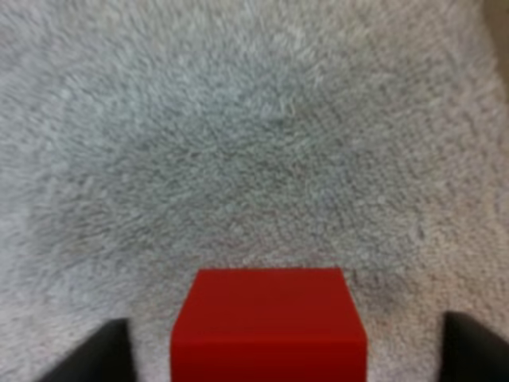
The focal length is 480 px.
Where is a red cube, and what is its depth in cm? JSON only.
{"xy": [260, 325], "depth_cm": 9.7}
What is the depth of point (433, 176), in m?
0.13
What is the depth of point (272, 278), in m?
0.12
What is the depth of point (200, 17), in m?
0.12
